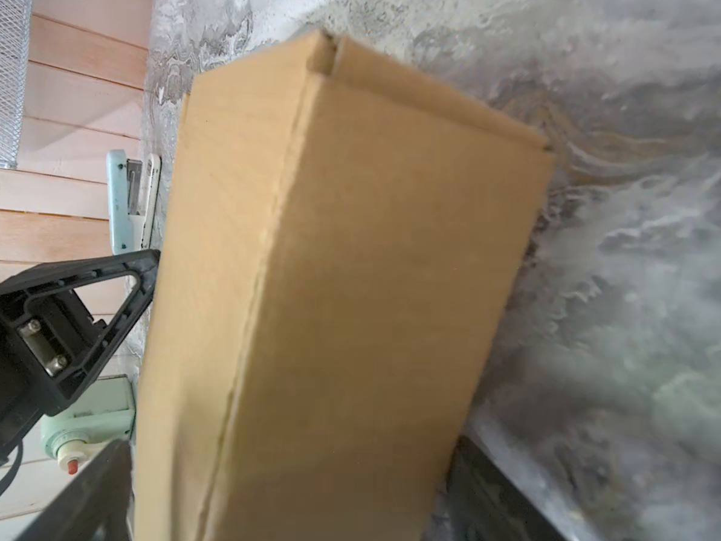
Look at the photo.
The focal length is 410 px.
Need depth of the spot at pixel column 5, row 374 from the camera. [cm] about 16.3 centimetres
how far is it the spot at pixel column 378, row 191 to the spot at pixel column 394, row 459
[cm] about 5.1 centimetres
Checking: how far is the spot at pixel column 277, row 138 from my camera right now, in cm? about 6.1 centimetres
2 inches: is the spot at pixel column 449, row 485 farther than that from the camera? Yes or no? yes
